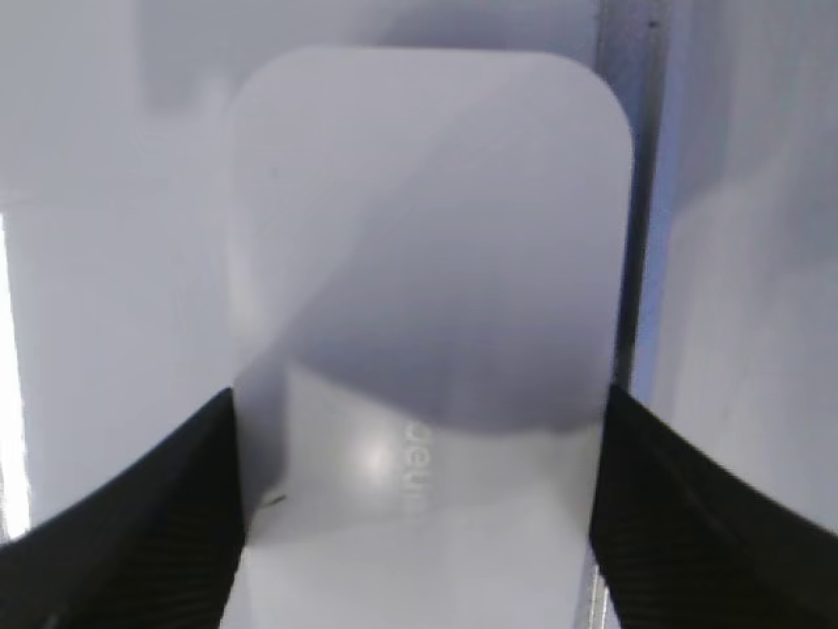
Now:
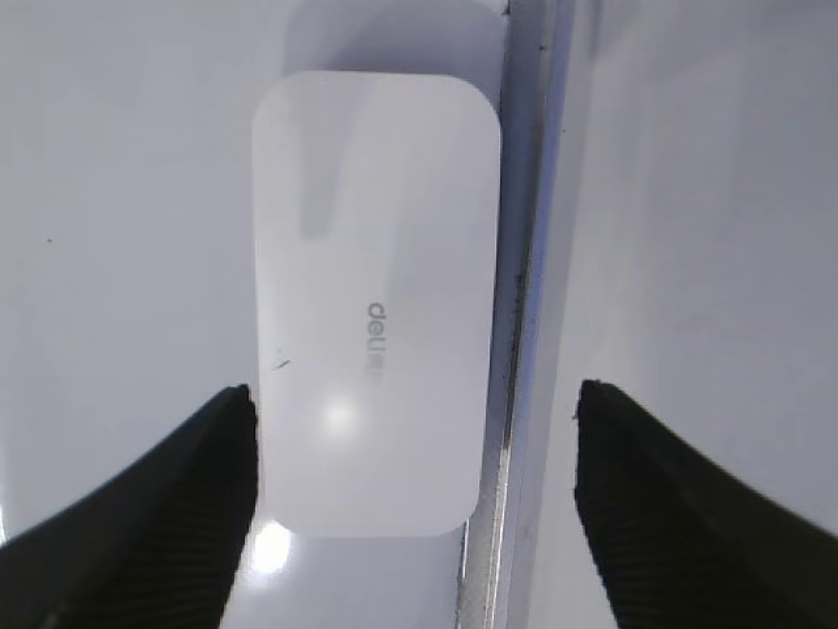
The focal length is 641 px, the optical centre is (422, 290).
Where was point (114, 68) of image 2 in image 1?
[73, 66]
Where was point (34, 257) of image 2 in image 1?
out of view
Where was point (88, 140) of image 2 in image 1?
[41, 159]
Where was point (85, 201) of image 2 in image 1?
[38, 237]
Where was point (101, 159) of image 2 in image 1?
[58, 183]
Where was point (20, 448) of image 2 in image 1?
out of view
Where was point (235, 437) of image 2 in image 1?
on the gripper
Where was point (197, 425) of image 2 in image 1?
on the gripper
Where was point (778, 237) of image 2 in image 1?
out of view
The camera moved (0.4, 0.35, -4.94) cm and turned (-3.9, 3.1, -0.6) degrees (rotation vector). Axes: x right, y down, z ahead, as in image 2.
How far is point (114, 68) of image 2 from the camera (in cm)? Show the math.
In image 1: (73, 66)
Lens distortion: small
Corrected for the turn = (73, 66) rotated by (3.9, -3.1, 0.6) degrees = (19, 3)
Shift in x = 19 - 114 = -95 px
Pixels from centre = 19 - 422 = -403 px
Depth = (focal length * move right - pixels from centre * move ahead) / shift = (641 * 0.4 - (-403) * (-4.94)) / (-95) = (256.4 - 1990.82) / (-95) = -1734.42 / (-95) = 18.3 cm
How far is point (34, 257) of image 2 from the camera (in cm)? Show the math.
In image 1: out of view, so can't triangulate
Estimated depth ≈ 19.6 cm
